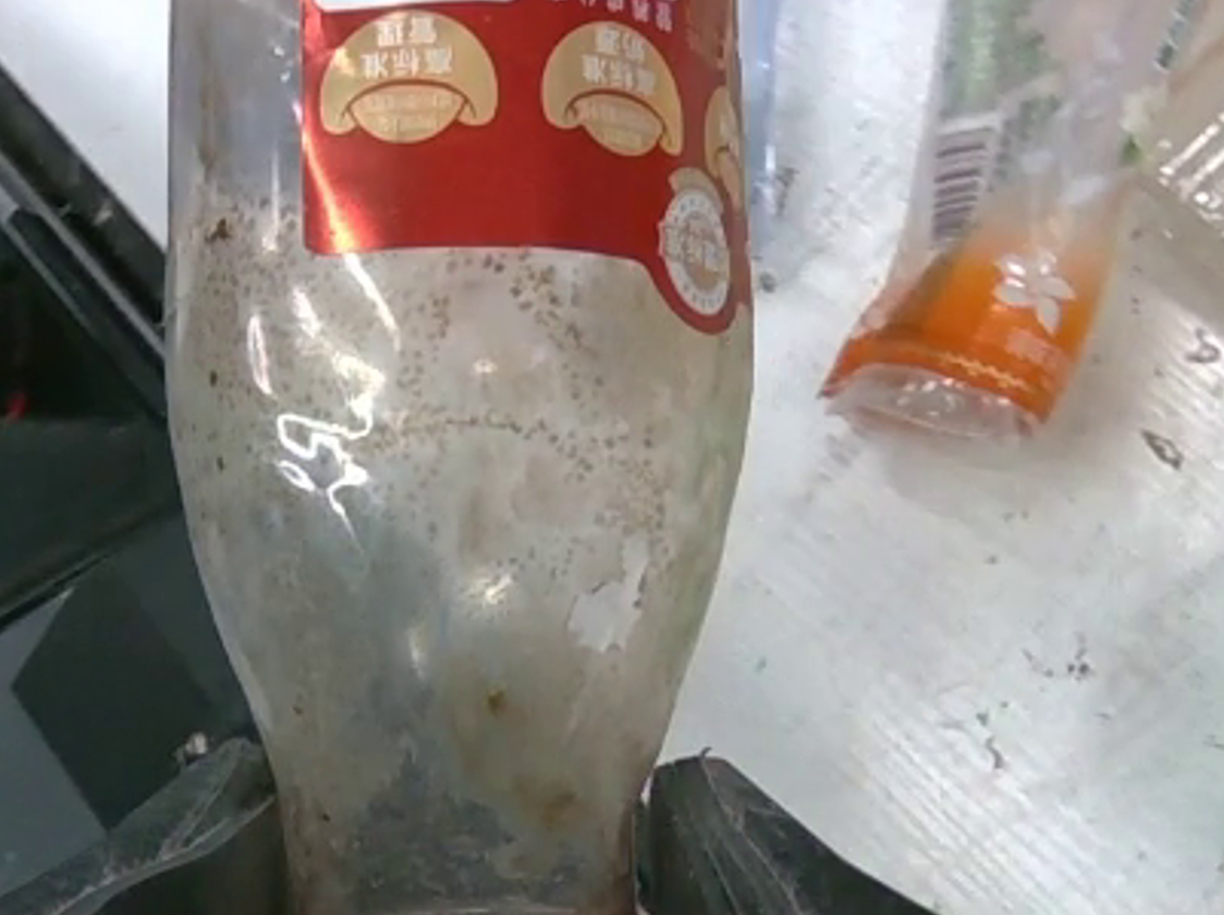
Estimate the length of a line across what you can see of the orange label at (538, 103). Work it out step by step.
True size ≈ 4.0 cm
Edge pixels: (309, 103), (734, 103)
Apparent size = 734 - 309 = 425 px
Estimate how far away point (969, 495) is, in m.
0.328
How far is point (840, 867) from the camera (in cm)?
10.4
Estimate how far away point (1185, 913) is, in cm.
29.8
